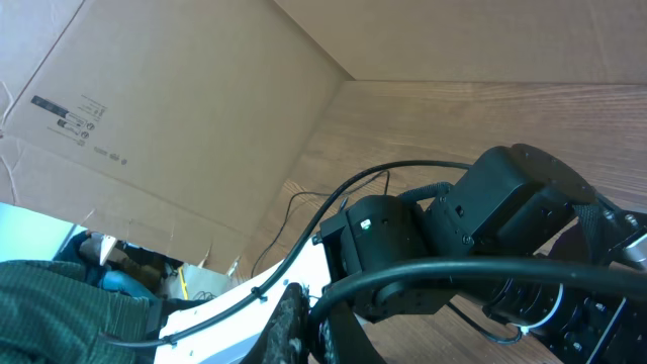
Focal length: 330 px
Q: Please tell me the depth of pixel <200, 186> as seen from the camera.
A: 0.959 m.
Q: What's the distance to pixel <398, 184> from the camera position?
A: 0.711 m.
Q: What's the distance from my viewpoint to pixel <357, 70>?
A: 0.975 m.
